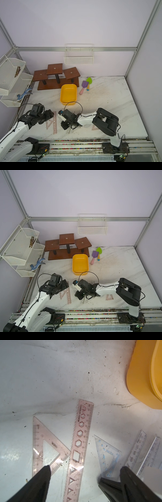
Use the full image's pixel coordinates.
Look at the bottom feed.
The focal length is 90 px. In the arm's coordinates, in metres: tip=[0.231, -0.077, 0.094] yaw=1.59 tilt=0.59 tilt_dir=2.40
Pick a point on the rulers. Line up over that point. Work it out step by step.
Rulers: at (80, 438)
Going straight down, the gripper lands at: (69, 447)
Gap right in the picture ≈ 0.022 m
Gap up in the picture ≈ 0.013 m
Picture right, in the arm's axes = (cos(yaw), sin(yaw)) = (cos(1.59), sin(1.59)) = (-0.019, 1.000)
Picture up, in the arm's axes = (-sin(yaw), cos(yaw)) = (-1.000, -0.019)
Move = gap right × picture right + gap up × picture up = 0.022 × (-0.019, 1.000) + 0.013 × (-1.000, -0.019) = (-0.013, 0.022) m
Goal = tip + move = (0.231, -0.077) + (-0.013, 0.022) = (0.218, -0.055) m
Length of the move = √((-0.013)² + 0.022²) = 0.026 m
Already lined up (within 0.02 m)? 0.026 ≥ 0.02, so no
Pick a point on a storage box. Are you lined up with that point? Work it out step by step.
Storage box: at (138, 382)
Going straight down, the gripper lands at: (69, 447)
Gap right in the picture ≈ 0.123 m
Gap up in the picture ≈ 0.112 m
Picture right, in the arm's axes = (cos(yaw), sin(yaw)) = (cos(1.59), sin(1.59)) = (-0.019, 1.000)
Picture up, in the arm's axes = (-sin(yaw), cos(yaw)) = (-1.000, -0.019)
Move = gap right × picture right + gap up × picture up = 0.123 × (-0.019, 1.000) + 0.112 × (-1.000, -0.019) = (-0.114, 0.121) m
Goal = tip + move = (0.231, -0.077) + (-0.114, 0.121) = (0.117, 0.044) m
Length of the move = √((-0.114)² + 0.121²) = 0.166 m
Lined up (within 0.02 m)? 0.166 ≥ 0.02, so no
